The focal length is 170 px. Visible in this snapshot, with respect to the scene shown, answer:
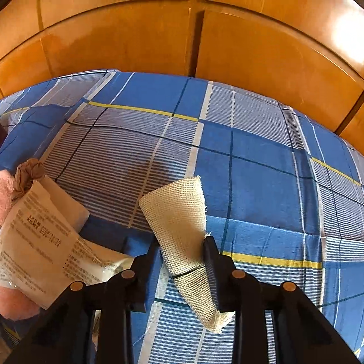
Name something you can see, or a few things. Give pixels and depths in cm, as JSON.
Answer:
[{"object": "blue checked cloth", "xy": [256, 173], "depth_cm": 17.7}]

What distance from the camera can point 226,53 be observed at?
0.247 meters

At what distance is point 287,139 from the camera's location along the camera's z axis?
8.57 inches

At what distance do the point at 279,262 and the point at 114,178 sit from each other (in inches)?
6.94

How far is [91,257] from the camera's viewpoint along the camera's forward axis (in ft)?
0.299

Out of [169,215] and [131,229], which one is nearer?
[169,215]

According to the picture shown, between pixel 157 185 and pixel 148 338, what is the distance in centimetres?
13.3

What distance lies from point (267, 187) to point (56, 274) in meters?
0.202

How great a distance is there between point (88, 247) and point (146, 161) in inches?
3.99

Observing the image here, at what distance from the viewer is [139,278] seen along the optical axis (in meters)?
0.073

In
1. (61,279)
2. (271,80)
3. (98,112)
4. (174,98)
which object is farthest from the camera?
(271,80)

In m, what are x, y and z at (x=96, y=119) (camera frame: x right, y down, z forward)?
(-0.112, -0.085, 0.197)

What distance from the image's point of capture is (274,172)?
0.181 m

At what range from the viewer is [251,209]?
0.153 metres

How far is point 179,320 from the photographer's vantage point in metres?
0.098

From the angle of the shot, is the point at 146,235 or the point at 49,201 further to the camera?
the point at 146,235

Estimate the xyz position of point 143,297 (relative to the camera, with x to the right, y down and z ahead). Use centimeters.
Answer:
(-1.7, 5.0, 6.2)

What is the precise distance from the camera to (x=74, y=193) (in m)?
0.143
